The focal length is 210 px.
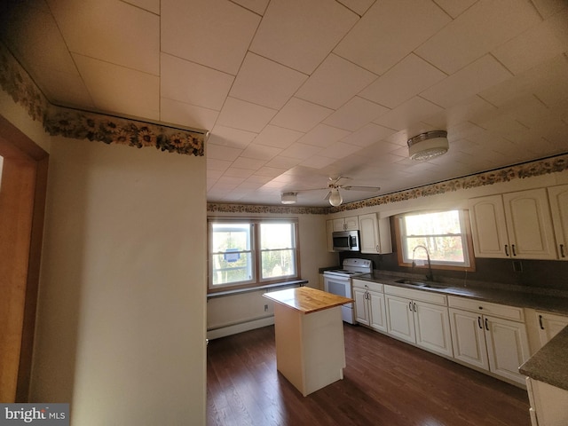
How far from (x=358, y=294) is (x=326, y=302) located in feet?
5.79

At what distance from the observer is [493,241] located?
2.57m

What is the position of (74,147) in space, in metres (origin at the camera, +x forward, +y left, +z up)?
(1.10, 1.09, 0.34)

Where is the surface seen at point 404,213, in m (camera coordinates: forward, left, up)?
(3.76, -2.14, -0.01)

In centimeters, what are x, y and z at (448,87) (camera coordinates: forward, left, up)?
(104, -81, 62)

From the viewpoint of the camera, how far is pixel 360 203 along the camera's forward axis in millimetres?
4406

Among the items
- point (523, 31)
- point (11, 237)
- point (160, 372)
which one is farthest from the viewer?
point (160, 372)

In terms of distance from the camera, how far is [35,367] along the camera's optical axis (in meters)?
0.94

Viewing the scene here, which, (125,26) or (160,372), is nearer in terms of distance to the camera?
(125,26)

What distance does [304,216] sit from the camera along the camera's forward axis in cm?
497

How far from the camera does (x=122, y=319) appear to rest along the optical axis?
3.61ft

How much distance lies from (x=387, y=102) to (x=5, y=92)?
161 centimetres

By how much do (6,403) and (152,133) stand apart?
4.44ft

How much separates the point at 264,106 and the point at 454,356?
3.55m

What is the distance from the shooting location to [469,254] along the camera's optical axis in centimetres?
300

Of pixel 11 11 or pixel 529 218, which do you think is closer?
pixel 11 11

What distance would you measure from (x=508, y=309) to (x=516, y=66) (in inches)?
97.6

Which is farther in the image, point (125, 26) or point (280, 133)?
point (280, 133)

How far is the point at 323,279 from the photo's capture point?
4758 millimetres

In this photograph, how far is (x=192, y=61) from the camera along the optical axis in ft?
2.77

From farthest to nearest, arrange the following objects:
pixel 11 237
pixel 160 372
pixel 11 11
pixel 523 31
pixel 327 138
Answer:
pixel 327 138, pixel 160 372, pixel 11 237, pixel 523 31, pixel 11 11

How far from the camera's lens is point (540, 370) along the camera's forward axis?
3.61 feet

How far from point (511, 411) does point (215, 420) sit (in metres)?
2.66
